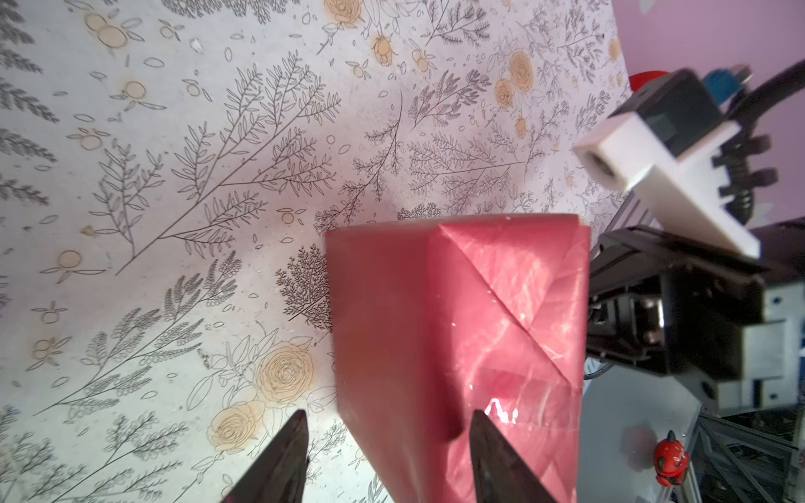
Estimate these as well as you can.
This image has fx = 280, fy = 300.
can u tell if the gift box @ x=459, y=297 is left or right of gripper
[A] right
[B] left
[A] right
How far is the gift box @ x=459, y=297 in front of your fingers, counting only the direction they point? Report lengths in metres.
0.019 metres
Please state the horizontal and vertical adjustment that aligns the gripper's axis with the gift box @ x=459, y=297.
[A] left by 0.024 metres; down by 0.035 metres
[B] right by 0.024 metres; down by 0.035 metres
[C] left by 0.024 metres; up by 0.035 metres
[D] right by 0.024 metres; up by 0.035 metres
[D] right by 0.024 metres; up by 0.035 metres
